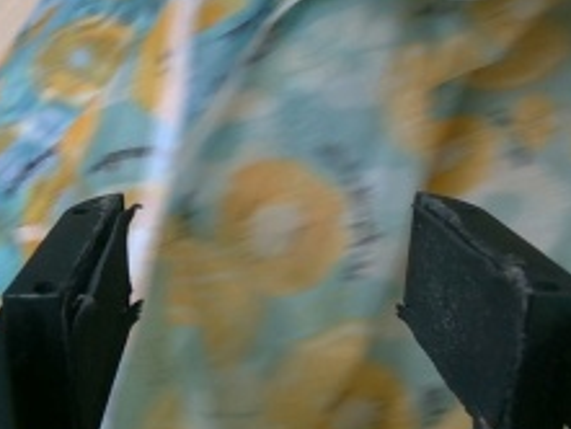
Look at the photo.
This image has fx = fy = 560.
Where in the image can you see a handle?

I don't see any handle in this image.

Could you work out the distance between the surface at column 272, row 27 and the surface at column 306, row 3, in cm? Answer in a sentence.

In the real scene, the surface at column 272, row 27 and the surface at column 306, row 3 are separated by 1.6 centimetres, point to point.

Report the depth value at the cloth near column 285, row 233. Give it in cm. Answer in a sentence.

The estimated depth of the cloth near column 285, row 233 from the camera is 19.5 centimetres.

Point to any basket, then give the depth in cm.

I can't find the basket in this picture.

